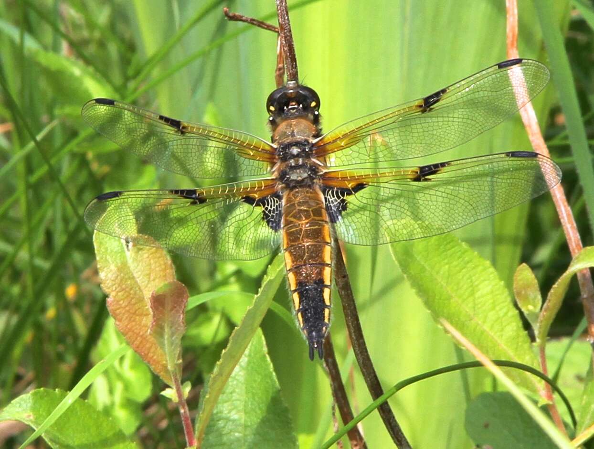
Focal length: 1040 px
the green leaf @ (467, 298) depth: 146 mm
straight-line distance the spot at (441, 24) to the dragonfly @ (321, 180): 34 mm
range to the spot at (286, 363): 175 mm
